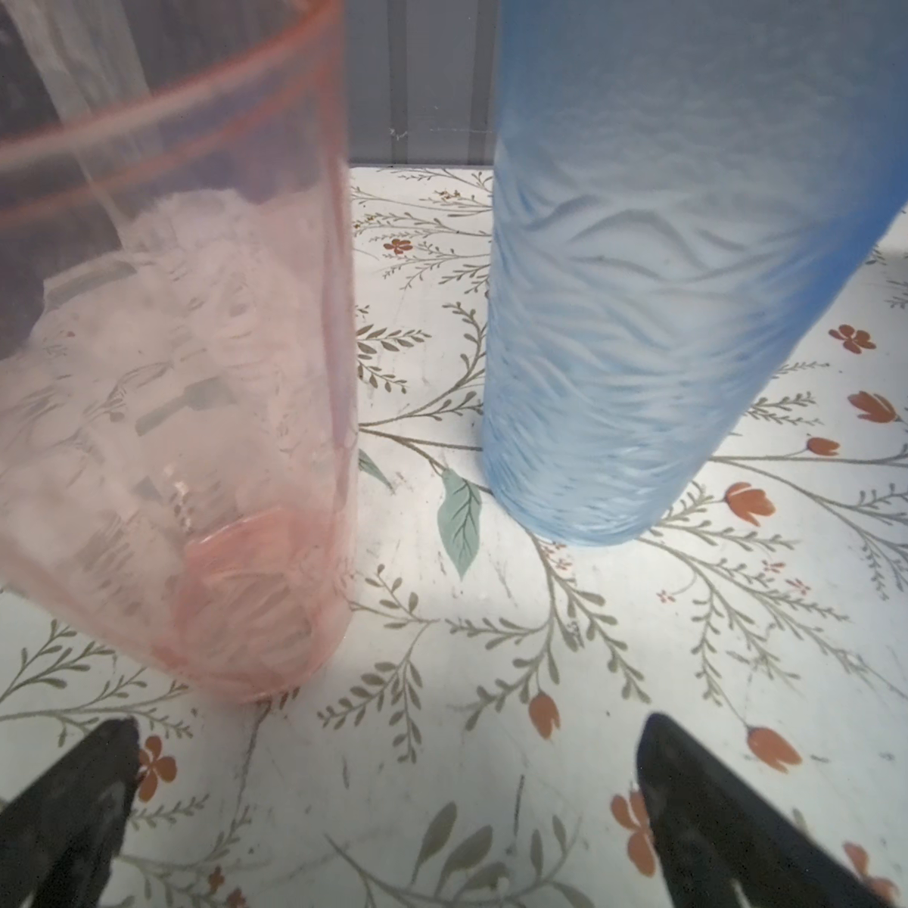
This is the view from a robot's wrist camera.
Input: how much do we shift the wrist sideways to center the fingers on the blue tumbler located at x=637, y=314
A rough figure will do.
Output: For the blue tumbler located at x=637, y=314: 0.05 m to the right.
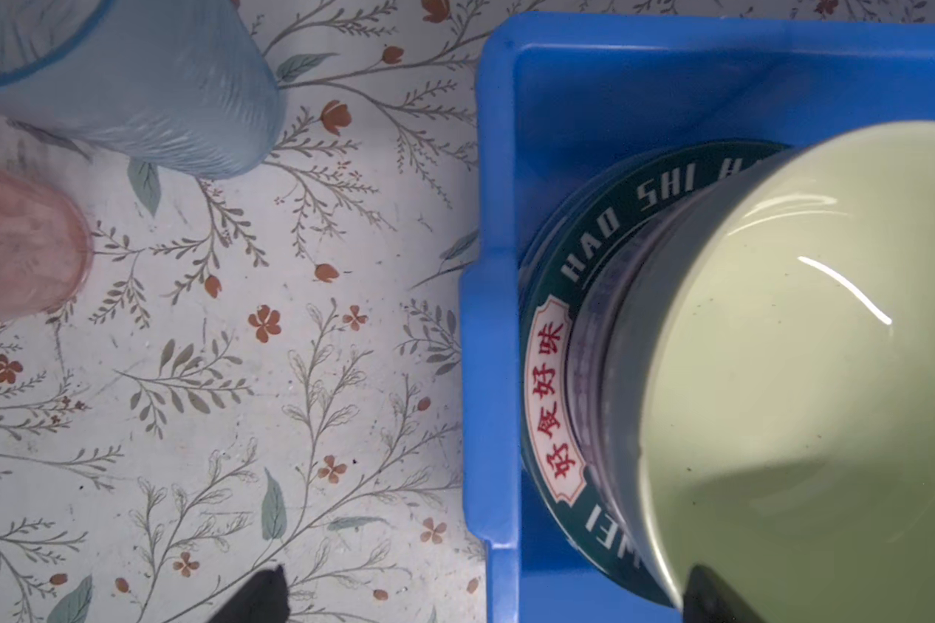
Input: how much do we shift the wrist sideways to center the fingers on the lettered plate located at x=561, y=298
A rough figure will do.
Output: For the lettered plate located at x=561, y=298: 0.04 m to the right.
